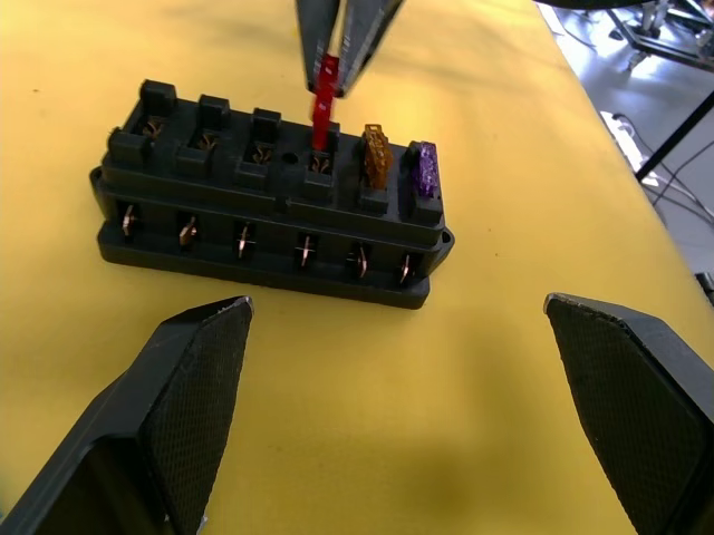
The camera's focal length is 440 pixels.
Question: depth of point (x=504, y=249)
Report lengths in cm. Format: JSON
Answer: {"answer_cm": 15.4}

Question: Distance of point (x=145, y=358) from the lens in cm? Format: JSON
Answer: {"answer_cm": 6.7}

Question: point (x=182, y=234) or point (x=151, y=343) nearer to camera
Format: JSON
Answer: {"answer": "point (x=151, y=343)"}

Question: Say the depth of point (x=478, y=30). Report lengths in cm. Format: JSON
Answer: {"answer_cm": 28.0}

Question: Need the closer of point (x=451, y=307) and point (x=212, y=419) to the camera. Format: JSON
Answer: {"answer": "point (x=212, y=419)"}

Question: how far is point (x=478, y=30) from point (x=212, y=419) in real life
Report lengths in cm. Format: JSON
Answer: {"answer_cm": 29.0}

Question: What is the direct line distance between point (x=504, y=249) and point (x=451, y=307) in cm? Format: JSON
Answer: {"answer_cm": 3.6}

